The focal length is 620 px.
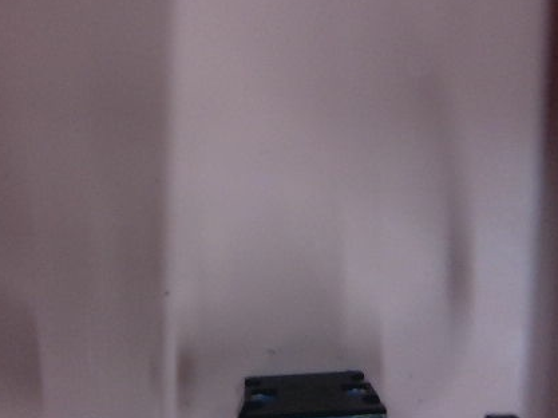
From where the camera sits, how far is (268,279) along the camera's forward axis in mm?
166

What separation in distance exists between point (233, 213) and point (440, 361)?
0.07 meters

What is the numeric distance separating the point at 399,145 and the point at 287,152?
3.0 centimetres

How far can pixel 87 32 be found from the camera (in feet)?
0.51

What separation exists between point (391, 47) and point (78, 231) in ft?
0.31

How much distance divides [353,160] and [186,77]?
0.05m

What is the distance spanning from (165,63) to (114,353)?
7.7cm

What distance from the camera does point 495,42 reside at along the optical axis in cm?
16.5

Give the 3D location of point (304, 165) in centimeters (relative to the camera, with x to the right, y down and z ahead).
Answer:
(0.7, -1.1, 16.4)

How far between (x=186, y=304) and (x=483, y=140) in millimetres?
90

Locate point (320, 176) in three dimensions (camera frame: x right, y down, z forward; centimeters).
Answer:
(1.1, -0.9, 16.4)

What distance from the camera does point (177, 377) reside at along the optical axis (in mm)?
166

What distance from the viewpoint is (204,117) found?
0.527ft

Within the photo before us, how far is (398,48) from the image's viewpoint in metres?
0.16

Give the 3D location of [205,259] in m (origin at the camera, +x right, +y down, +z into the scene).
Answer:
(-0.020, 0.013, 0.164)

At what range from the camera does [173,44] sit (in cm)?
15.8

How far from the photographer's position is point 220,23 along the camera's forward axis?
0.522 ft

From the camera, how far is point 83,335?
16.2cm
